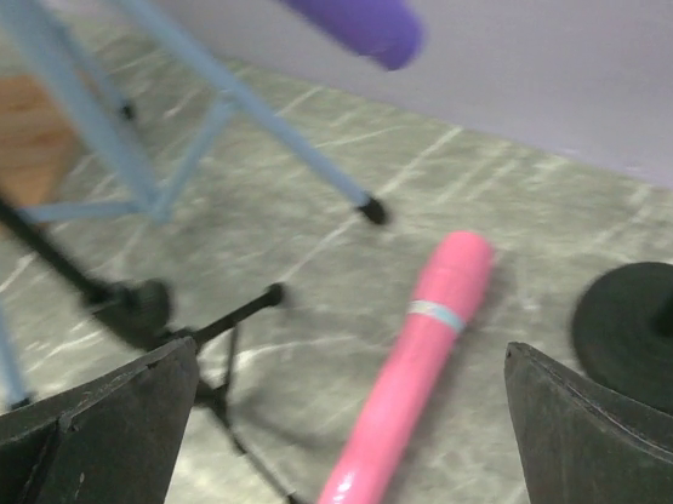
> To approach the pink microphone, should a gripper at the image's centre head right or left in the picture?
right
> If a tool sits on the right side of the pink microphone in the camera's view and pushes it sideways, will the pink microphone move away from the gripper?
no
